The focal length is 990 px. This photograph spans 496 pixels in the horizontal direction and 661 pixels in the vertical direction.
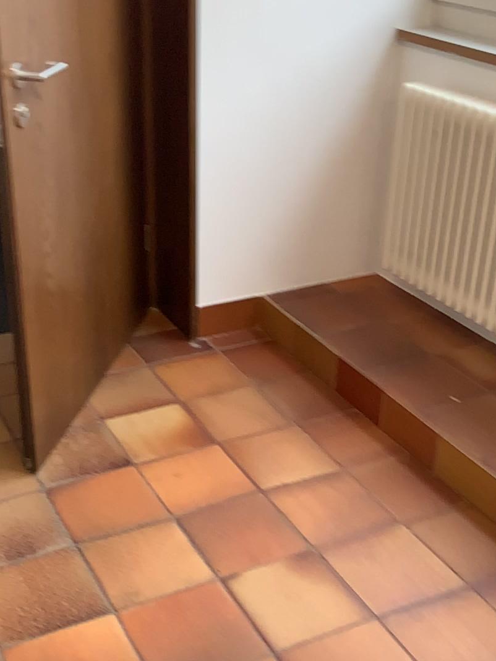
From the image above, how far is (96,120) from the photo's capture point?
2.78m

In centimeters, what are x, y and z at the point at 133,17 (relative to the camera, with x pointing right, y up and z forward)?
(-33, 90, 287)

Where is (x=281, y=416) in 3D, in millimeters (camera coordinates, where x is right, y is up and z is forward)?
(97, -249, 2857)

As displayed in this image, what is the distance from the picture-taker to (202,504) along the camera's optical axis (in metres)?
2.46

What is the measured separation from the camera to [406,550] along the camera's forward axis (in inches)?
91.3

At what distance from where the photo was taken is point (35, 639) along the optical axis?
2.00 meters

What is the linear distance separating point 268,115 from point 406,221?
0.55 metres

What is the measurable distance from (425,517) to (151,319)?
1.25 m

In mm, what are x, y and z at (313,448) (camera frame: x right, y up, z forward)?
(181, -326, 2712)

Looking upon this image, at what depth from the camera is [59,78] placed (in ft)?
7.70

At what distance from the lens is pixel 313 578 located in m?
2.22

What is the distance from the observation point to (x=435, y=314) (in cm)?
316

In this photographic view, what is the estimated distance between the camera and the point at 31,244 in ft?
7.75

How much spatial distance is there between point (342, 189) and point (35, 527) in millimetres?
1592

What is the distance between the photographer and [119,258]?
310 centimetres
